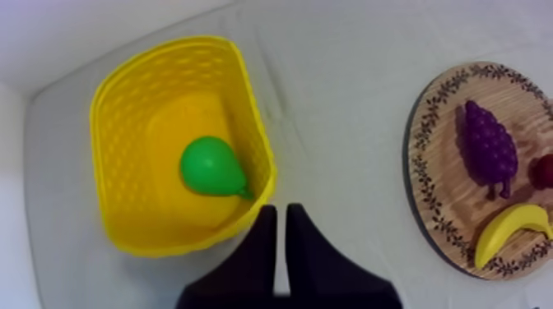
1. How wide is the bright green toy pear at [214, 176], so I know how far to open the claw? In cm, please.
Best guess: 7.4 cm.
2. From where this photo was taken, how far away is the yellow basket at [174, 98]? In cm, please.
42.1 cm or so.
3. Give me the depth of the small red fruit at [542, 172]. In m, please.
I'd estimate 0.341 m.
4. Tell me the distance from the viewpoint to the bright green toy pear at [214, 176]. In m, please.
About 0.359 m.
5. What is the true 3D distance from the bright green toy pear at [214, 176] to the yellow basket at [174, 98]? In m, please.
The distance is about 0.139 m.
